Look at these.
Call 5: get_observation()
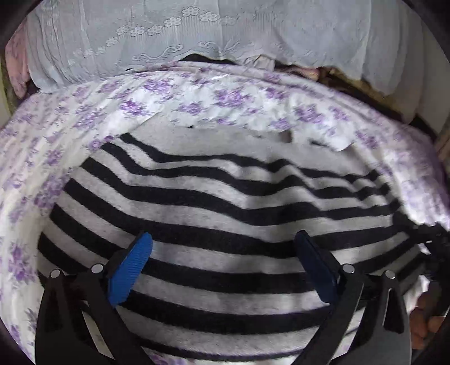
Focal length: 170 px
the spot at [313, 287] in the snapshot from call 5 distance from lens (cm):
9.7
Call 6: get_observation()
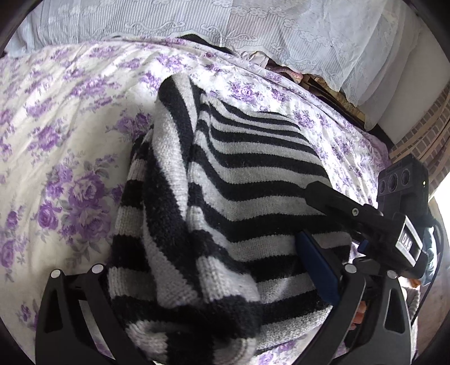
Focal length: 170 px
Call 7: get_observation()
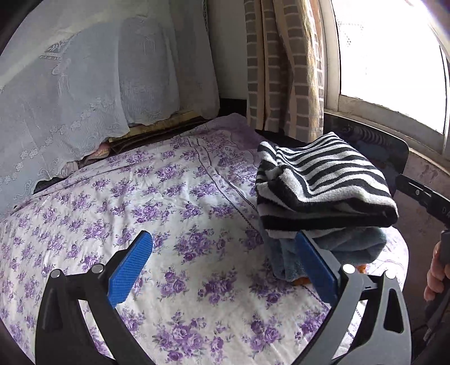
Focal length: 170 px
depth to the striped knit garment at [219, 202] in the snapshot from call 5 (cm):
13.0
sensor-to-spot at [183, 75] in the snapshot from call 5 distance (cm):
34.2
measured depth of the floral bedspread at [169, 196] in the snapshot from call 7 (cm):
42.0
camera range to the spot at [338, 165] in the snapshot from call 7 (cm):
20.4
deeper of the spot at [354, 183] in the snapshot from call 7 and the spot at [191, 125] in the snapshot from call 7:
spot at [191, 125] in the snapshot from call 7
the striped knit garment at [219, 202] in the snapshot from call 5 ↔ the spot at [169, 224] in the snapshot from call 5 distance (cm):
4.1
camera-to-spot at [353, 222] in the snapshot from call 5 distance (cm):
12.2
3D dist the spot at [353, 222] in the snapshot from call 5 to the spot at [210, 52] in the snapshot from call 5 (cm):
56.9
